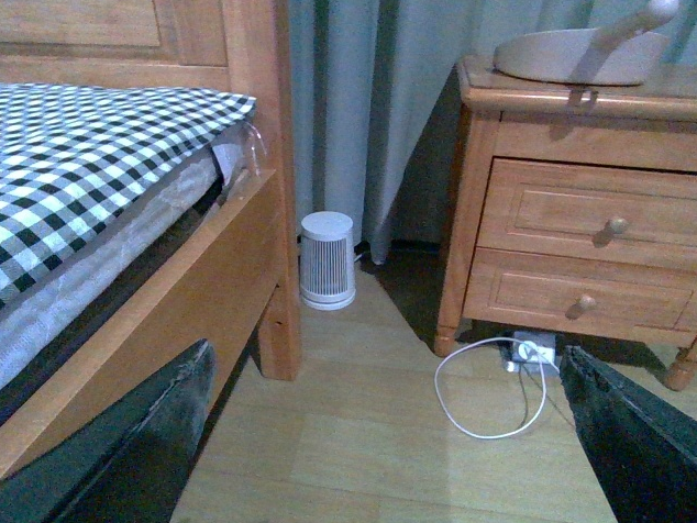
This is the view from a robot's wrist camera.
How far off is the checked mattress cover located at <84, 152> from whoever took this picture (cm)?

30

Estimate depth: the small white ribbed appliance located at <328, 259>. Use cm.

93

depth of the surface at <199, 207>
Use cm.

43

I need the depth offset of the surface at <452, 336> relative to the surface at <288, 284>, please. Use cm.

17

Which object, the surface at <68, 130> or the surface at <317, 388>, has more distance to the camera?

surface at <317, 388>

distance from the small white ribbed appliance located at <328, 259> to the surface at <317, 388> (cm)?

27

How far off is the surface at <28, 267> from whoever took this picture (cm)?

23

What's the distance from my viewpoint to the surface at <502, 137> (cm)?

62

